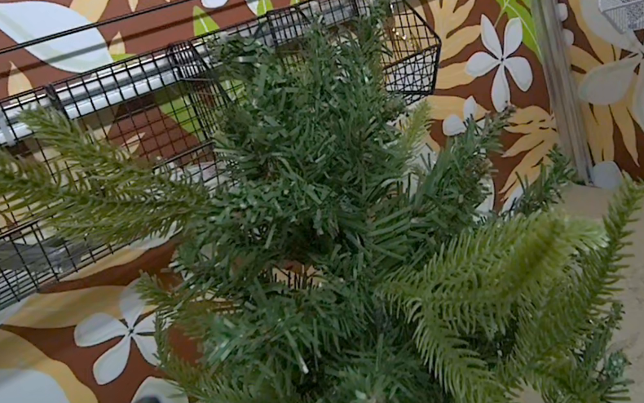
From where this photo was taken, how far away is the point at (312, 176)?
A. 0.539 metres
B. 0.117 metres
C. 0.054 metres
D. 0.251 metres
D. 0.251 metres
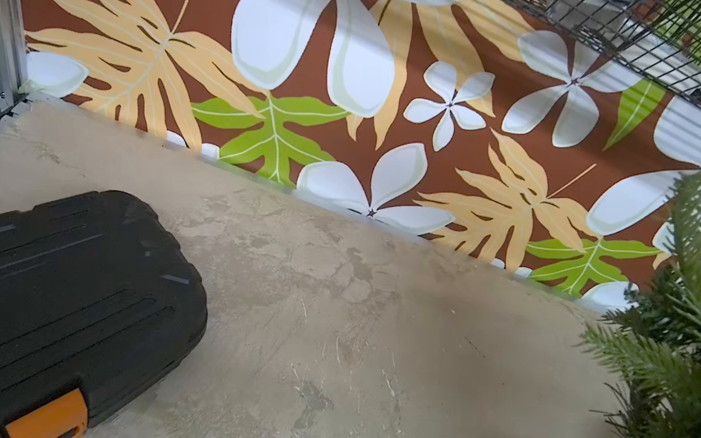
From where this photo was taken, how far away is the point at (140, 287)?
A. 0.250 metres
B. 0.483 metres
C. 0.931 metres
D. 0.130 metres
A. 0.250 metres
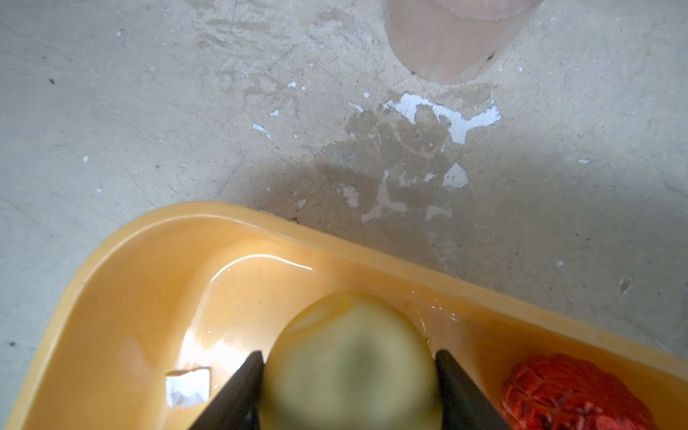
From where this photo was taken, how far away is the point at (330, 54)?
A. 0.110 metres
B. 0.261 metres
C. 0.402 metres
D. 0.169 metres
D. 0.169 metres
